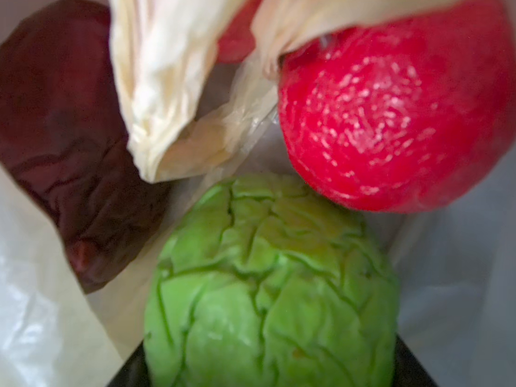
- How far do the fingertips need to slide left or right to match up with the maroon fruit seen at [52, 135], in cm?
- Left 6.3 cm.
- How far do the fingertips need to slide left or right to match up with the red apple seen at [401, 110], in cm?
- Right 2.5 cm.
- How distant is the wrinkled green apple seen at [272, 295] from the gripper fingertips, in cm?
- ~4.2 cm.
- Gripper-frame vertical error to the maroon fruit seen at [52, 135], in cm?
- Up 5.4 cm.
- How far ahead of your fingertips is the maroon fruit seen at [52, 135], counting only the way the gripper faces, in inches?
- ~0.7 in.
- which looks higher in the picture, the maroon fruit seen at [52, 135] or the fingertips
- The maroon fruit seen at [52, 135].
